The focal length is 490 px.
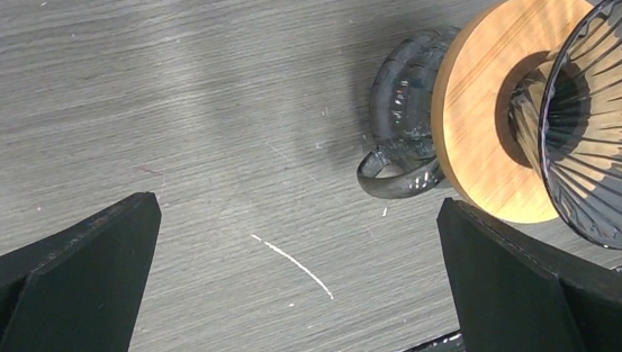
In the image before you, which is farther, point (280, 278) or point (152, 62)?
point (280, 278)

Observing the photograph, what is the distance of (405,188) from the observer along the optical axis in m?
0.267

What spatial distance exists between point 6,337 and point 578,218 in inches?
8.20

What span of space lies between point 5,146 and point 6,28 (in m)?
0.066

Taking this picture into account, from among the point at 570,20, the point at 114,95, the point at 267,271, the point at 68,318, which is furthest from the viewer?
the point at 267,271

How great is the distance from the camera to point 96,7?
0.271m

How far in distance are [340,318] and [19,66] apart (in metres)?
0.265

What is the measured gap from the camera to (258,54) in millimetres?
304

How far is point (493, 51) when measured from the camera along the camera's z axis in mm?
233

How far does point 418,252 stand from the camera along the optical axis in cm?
37.0

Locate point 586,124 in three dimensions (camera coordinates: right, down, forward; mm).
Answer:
(145, -28, 256)

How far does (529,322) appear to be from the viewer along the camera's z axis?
3.64 inches

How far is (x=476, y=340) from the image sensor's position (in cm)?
12.0

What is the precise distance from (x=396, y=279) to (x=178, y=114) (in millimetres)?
199

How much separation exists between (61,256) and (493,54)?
21.0cm

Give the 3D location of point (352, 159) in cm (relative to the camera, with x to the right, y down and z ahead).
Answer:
(2.9, -1.2, 33.8)

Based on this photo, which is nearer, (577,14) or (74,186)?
(577,14)

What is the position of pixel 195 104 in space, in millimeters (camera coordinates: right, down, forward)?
(-72, -45, 299)

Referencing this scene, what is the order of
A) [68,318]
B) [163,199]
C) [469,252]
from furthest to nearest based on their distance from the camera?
[163,199]
[469,252]
[68,318]

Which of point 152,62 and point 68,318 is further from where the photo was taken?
point 152,62

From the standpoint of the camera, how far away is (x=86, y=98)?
279mm

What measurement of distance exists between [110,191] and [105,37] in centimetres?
9.2

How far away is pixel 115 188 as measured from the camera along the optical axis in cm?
29.4
